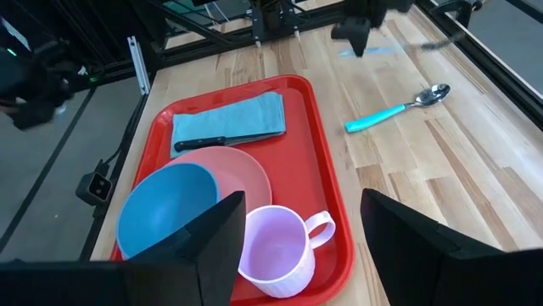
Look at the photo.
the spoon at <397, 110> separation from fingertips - 431 millimetres
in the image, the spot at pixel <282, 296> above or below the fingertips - below
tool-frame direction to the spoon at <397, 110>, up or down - down
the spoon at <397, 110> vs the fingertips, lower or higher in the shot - higher
